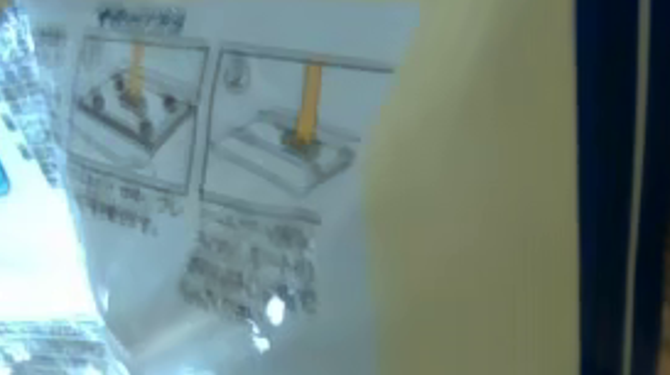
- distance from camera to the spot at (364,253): 8.3 cm
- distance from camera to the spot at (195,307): 10.0 cm
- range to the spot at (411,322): 8.2 cm
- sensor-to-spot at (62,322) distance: 16.8 cm
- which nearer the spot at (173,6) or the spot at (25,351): the spot at (173,6)
